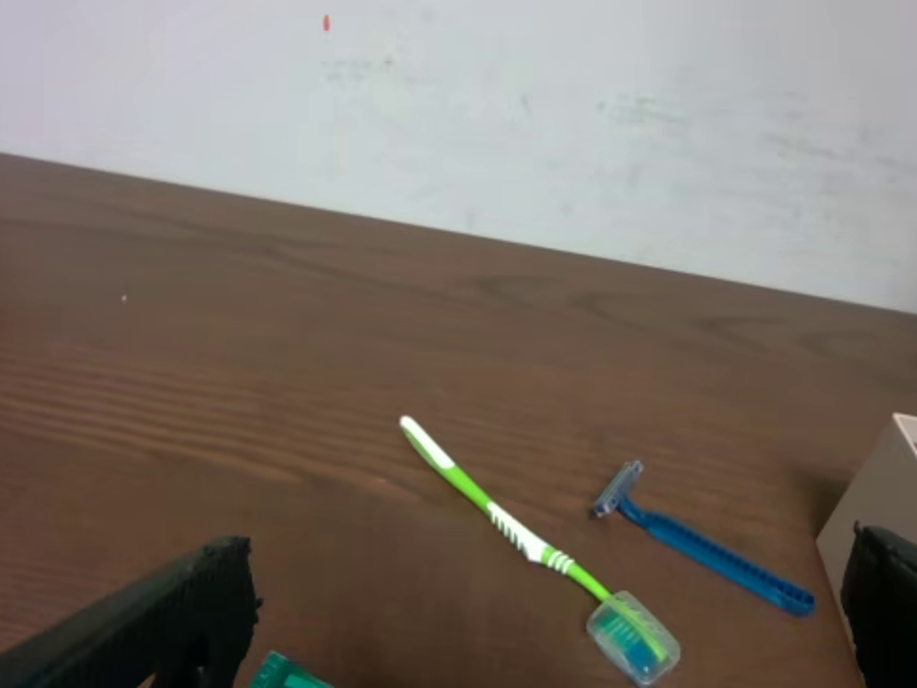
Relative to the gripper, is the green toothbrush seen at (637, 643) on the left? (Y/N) N
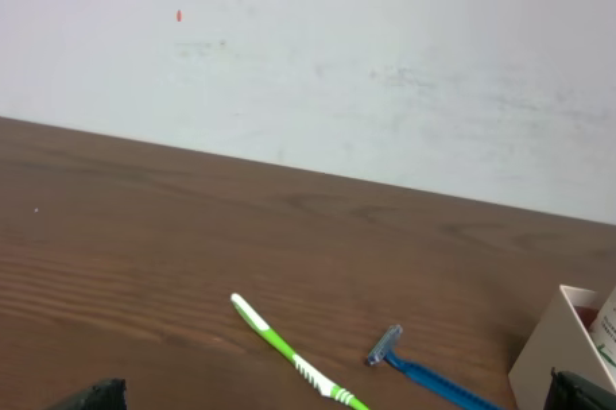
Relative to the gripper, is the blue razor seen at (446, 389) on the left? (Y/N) N
